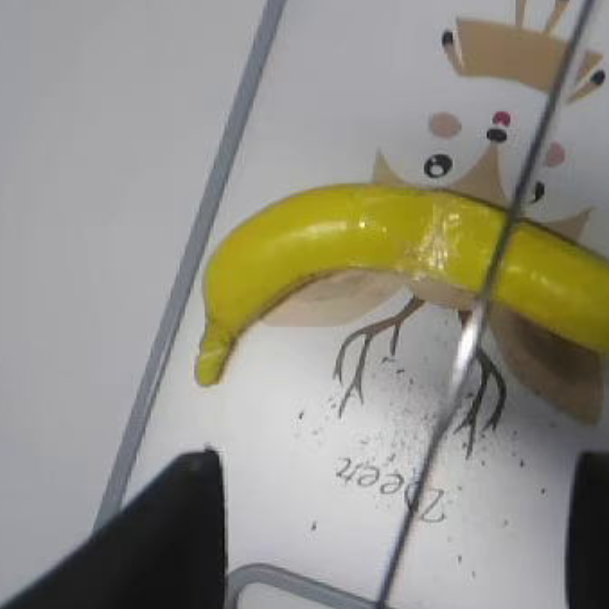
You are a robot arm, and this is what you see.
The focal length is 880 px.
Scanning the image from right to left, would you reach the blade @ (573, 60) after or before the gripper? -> before
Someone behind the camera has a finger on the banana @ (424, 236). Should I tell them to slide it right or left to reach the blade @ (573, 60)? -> right
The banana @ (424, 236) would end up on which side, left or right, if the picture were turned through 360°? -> right
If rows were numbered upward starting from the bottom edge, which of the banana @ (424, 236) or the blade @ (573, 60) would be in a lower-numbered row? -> the banana
